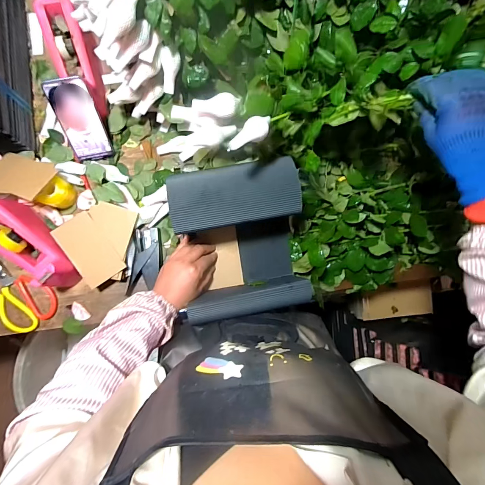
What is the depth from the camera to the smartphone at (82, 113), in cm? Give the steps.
Edge pixels: (59, 78), (100, 159)
Physical size across the view ≈ 17.5 cm
Apparent size = √((100 − 59)² + (159 − 78)²) = 91 px
Focal length ≈ 300 px
Depth = focal length × physical size ÷ apparent size = 300 × 17.5 ÷ 91 = 57.7 cm
